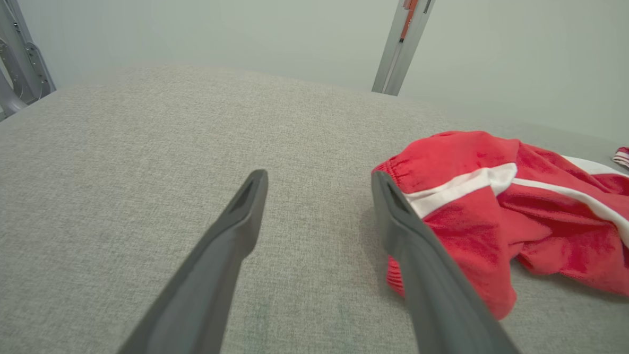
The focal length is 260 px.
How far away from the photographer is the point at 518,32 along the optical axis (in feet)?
1.990

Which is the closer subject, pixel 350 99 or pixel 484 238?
pixel 484 238

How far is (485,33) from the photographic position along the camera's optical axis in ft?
2.015

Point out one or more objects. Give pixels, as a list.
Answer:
- garment (502,215)

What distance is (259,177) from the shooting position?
3.85 inches

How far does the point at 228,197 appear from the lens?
0.668ft

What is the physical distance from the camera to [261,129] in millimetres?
275

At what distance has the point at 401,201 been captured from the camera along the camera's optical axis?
89 millimetres

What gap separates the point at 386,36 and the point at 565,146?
450 mm

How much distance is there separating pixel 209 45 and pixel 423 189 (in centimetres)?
71.1

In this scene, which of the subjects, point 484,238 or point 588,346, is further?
point 588,346

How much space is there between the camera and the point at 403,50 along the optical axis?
25.72 inches

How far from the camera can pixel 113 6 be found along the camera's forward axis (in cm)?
60.4

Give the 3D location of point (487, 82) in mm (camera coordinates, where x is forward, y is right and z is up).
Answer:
(694, 477, 260)

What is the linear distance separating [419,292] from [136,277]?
0.164 m

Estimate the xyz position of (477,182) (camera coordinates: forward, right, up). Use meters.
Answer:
(0.155, 0.098, -0.003)

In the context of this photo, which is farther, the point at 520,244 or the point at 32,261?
the point at 520,244

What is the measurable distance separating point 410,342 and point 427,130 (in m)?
0.254
